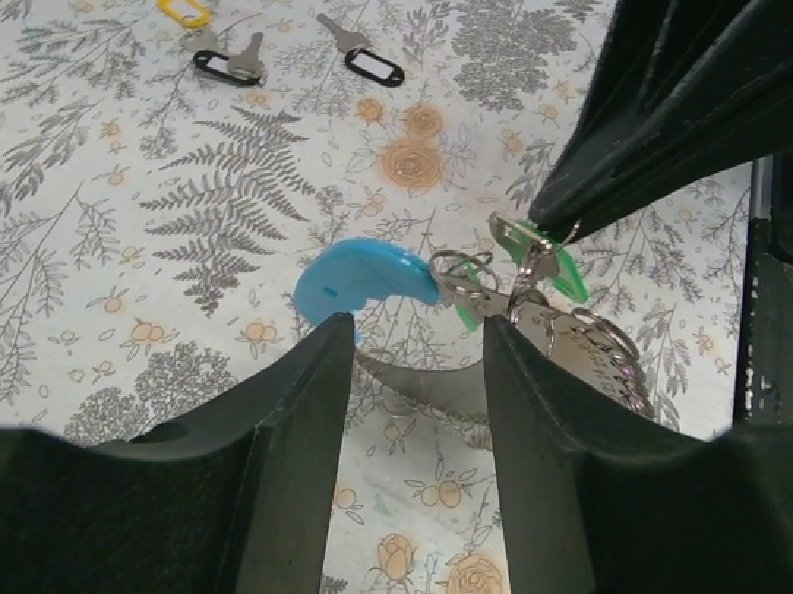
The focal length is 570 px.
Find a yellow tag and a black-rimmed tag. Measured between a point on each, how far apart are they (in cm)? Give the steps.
Yellow tag: at (186, 10), depth ≈ 43.2 cm
Black-rimmed tag: at (362, 60), depth ≈ 42.6 cm
Offset in the image plane ≈ 14.1 cm
Depth offset = 43.2 - 42.6 = 0.6 cm
Distance = sqrt(offset in the image plane^2 + depth offset^2) = sqrt(14.1^2 + 0.6^2) = 14.1 cm
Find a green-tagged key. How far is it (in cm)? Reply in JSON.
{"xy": [515, 236], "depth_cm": 15.9}
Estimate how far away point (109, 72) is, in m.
0.393
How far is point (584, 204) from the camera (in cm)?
14.3
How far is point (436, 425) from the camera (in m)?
0.298
